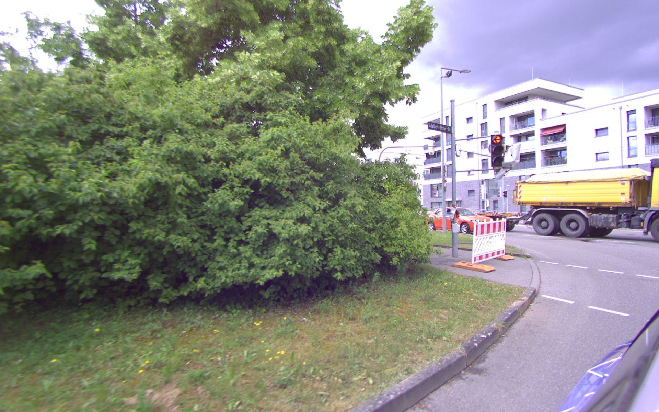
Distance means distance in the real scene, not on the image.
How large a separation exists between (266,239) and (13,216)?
2.76 meters

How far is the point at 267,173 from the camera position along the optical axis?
4.79 m

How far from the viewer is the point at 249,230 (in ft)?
14.5

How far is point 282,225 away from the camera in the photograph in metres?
4.49

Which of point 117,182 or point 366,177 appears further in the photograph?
point 366,177

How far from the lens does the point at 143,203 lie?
4361 mm

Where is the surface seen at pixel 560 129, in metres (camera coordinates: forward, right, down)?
(44.86, 31.04, -9.19)

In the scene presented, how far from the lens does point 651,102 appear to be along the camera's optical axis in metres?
36.9

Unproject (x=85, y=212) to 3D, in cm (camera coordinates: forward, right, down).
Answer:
(377, -266, 11)

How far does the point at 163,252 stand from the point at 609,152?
5140 centimetres

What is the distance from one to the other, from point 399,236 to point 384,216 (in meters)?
0.70

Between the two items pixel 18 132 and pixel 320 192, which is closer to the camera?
pixel 18 132

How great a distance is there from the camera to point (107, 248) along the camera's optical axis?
4.20 meters

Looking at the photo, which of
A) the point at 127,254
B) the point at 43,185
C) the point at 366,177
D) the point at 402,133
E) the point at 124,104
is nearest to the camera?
the point at 43,185

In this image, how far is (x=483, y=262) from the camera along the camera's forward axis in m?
7.97

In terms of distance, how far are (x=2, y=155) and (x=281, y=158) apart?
3139mm

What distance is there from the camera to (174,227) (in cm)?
436

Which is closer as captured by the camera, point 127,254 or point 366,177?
point 127,254

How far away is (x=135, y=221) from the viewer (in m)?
4.19

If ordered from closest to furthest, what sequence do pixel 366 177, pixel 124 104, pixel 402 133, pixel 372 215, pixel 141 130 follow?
pixel 124 104, pixel 141 130, pixel 372 215, pixel 366 177, pixel 402 133

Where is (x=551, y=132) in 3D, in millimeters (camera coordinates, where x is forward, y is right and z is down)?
(47907, 31794, -9382)

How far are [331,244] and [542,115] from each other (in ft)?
174

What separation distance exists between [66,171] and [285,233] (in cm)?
270
